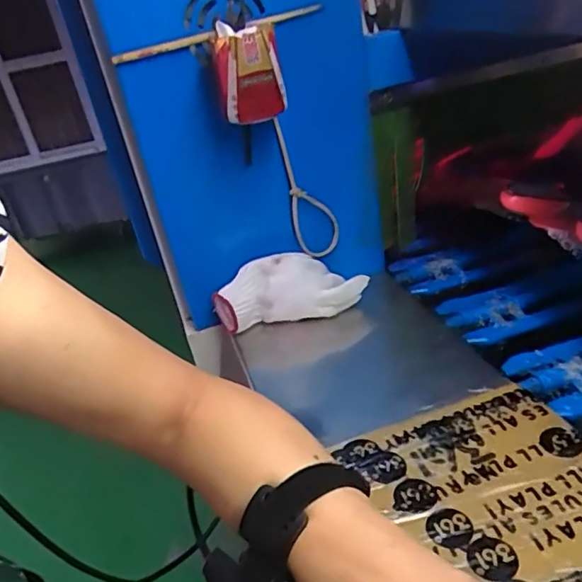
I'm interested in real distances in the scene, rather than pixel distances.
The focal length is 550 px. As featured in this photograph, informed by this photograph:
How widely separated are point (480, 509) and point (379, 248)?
0.43 metres

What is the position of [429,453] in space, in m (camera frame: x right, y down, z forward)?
(0.120, 0.141, 0.474)

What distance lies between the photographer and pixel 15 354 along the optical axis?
0.26m

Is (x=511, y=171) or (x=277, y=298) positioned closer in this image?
(x=277, y=298)

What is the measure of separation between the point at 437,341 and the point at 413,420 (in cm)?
11.5

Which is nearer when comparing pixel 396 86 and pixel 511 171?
pixel 396 86

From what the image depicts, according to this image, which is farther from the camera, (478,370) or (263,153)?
(263,153)

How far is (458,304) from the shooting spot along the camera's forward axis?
0.72 m

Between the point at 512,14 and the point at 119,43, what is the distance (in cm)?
40.5

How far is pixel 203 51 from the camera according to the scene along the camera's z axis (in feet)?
1.94

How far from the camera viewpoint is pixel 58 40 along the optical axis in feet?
8.18

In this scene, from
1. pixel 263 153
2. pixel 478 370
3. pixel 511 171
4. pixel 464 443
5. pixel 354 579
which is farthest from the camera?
pixel 511 171

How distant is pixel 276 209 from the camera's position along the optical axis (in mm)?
688

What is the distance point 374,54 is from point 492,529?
0.51 metres

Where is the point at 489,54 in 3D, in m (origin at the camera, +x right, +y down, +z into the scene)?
(0.249, -0.297, 0.685)

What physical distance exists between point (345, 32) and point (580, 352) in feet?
1.52

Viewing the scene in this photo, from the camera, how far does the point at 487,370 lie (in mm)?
553

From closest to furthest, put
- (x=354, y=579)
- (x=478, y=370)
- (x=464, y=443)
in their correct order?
(x=354, y=579)
(x=464, y=443)
(x=478, y=370)

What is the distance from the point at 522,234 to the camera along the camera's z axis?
0.85 meters

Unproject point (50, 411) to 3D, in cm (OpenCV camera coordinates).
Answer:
(-13.1, 6.6, 29.8)

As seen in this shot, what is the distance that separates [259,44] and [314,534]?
17.56 inches

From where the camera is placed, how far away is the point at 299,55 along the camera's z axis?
0.71 meters

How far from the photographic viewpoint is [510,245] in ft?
2.79
